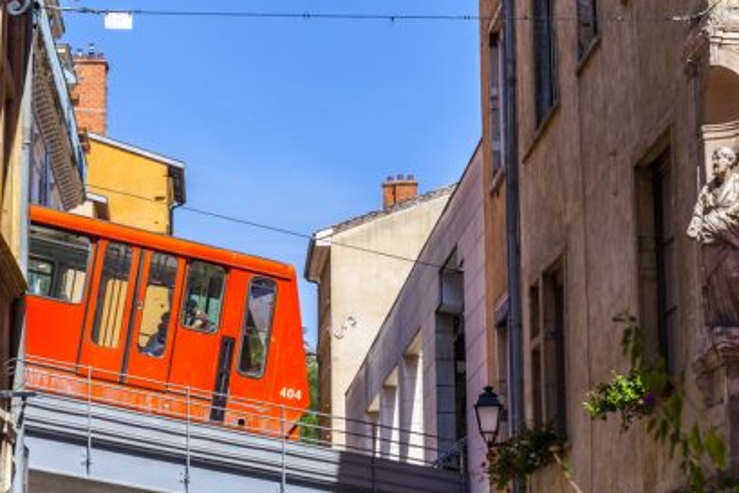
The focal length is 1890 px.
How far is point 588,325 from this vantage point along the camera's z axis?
16090 mm

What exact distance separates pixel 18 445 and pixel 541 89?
6.24m

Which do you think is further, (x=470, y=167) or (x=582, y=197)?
(x=470, y=167)

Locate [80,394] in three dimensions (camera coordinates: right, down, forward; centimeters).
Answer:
(-387, 198, 2541)

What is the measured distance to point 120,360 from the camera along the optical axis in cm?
2566

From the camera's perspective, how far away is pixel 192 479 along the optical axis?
2257cm

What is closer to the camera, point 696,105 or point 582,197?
point 696,105

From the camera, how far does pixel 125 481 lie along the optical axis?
73.3 ft

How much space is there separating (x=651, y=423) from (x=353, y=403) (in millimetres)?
36496

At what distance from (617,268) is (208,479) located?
9.12m

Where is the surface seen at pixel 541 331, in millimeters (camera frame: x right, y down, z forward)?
(1652, 817, 18201)

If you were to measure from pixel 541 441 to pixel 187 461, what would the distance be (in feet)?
21.6

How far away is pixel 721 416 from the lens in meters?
11.5

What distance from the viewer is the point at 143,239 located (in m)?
26.2

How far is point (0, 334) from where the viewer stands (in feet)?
56.7

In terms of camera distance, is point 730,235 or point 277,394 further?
point 277,394

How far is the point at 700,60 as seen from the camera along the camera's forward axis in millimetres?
12177

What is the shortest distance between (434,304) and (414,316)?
2.74 meters

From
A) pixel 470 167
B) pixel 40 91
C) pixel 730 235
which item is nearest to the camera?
pixel 730 235

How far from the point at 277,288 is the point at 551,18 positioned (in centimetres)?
961

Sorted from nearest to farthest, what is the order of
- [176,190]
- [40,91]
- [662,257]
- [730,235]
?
[730,235] → [662,257] → [40,91] → [176,190]

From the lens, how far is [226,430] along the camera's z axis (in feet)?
75.2

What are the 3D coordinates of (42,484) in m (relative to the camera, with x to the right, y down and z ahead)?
(-4.11, 3.00, 23.83)
